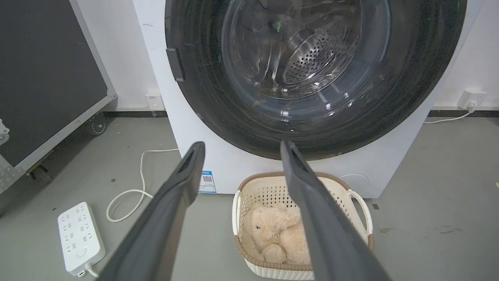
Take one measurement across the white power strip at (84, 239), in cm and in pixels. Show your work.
Actual span ≈ 11.5 cm
Opposite edges: (61, 244), (100, 236)
Apparent span = √((100 − 61)² + (244 − 236)²) = 40 px
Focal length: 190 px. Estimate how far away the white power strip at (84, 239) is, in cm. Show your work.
Depth = focal length × actual span ÷ apparent span = 190 × 11.5 ÷ 40 = 54.6 cm
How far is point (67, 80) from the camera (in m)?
0.787
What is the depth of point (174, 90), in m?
0.422
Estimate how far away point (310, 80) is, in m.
0.430
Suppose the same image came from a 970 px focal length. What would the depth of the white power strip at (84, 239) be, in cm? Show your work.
Depth = focal length × actual span ÷ apparent span = 970 × 11.5 ÷ 40 = 278.9 cm
